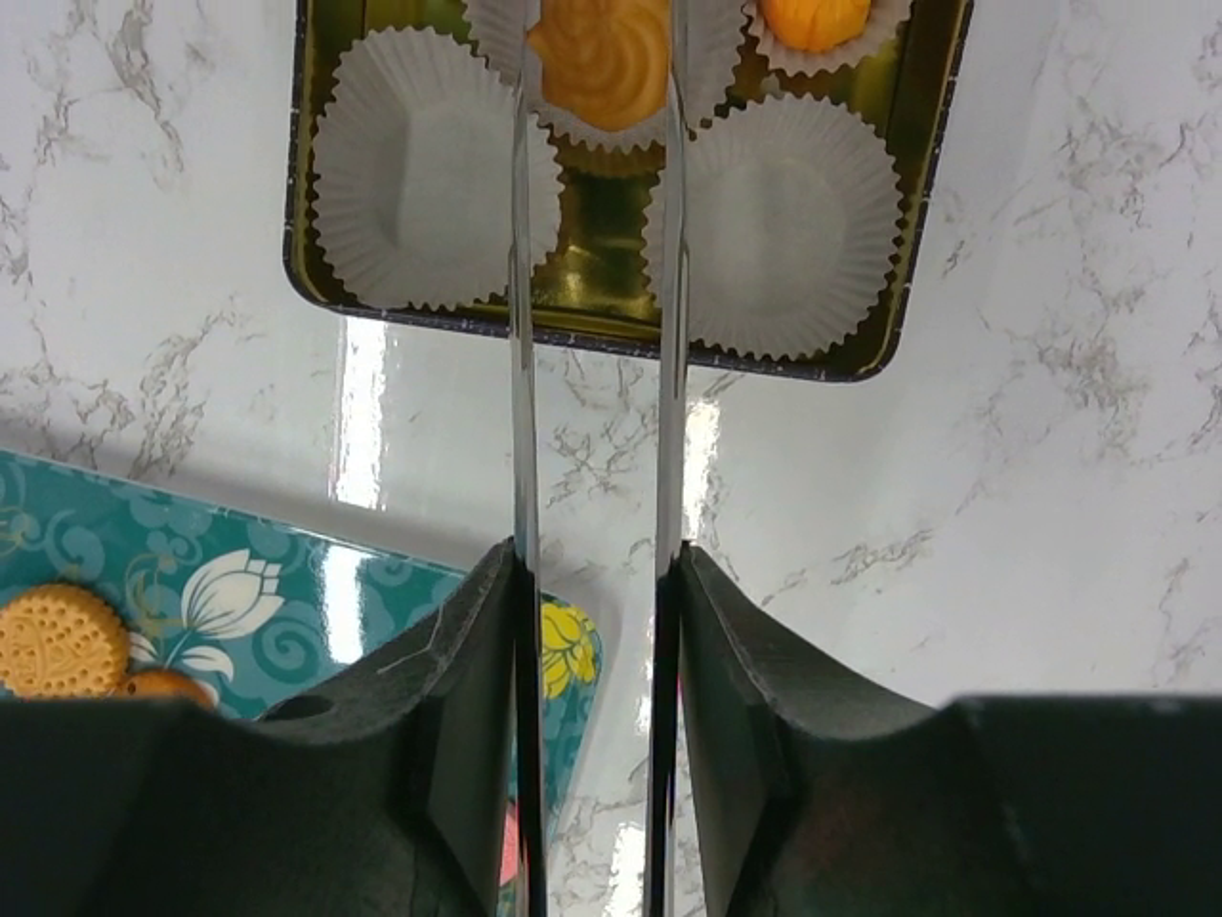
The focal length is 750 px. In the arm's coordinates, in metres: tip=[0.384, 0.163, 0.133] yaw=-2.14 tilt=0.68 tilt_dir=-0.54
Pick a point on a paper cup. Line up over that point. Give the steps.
Paper cup: pixel (722, 86)
Where the gripper would land: (607, 455)
Offset right in the image ≈ 0.033 m
Offset up in the image ≈ 0.111 m
Image right, in the arm's axes = (cos(yaw), sin(yaw)) = (cos(-2.14), sin(-2.14)) = (-0.539, -0.842)
Image up, in the arm's axes = (-sin(yaw), cos(yaw)) = (0.842, -0.539)
Move = offset right · image right + offset up · image up = 0.033 · (-0.539, -0.842) + 0.111 · (0.842, -0.539) = (0.076, -0.088) m
New position = tip + move = (0.384, 0.163) + (0.076, -0.088) = (0.460, 0.075) m
Length of the move = √(0.076² + (-0.088)²) = 0.116 m
Already lined up (within 0.02 m)? 0.116 ≥ 0.02, so no
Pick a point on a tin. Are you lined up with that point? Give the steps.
Tin: pixel (913, 249)
Where the gripper would land: (607, 455)
Offset right in the image ≈ 0.083 m
Offset up in the image ≈ 0.066 m
Image right, in the arm's axes = (cos(yaw), sin(yaw)) = (cos(-2.14), sin(-2.14)) = (-0.539, -0.842)
Image up, in the arm's axes = (-sin(yaw), cos(yaw)) = (0.842, -0.539)
Move = offset right · image right + offset up · image up = 0.083 · (-0.539, -0.842) + 0.066 · (0.842, -0.539) = (0.011, -0.105) m
New position = tip + move = (0.384, 0.163) + (0.011, -0.105) = (0.395, 0.058) m
Length of the move = √(0.011² + (-0.105)²) = 0.106 m
Lined up (within 0.02 m)? 0.106 ≥ 0.02, so no
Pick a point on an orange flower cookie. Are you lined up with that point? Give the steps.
Orange flower cookie: pixel (598, 58)
Where the gripper would land: (607, 455)
Offset right in the image ≈ -0.001 m
Offset up in the image ≈ 0.119 m
Image right, in the arm's axes = (cos(yaw), sin(yaw)) = (cos(-2.14), sin(-2.14)) = (-0.539, -0.842)
Image up, in the arm's axes = (-sin(yaw), cos(yaw)) = (0.842, -0.539)
Move = offset right · image right + offset up · image up = -0.001 · (-0.539, -0.842) + 0.119 · (0.842, -0.539) = (0.101, -0.063) m
New position = tip + move = (0.384, 0.163) + (0.101, -0.063) = (0.485, 0.100) m
Length of the move = √(0.101² + (-0.063)²) = 0.119 m
Lined up (within 0.02 m)? 0.119 ≥ 0.02, so no
